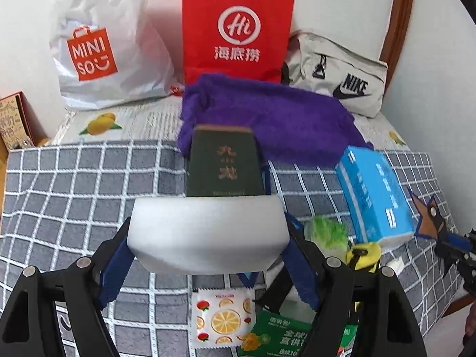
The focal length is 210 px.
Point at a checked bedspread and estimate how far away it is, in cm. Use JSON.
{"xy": [76, 187], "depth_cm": 25.3}
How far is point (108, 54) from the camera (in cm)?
28.3
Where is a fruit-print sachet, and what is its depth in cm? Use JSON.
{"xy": [221, 319], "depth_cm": 15.7}
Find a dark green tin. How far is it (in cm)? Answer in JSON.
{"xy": [224, 167], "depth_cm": 21.7}
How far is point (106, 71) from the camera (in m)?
0.307
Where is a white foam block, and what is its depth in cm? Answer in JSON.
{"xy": [208, 233], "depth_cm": 9.2}
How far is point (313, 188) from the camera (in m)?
0.280
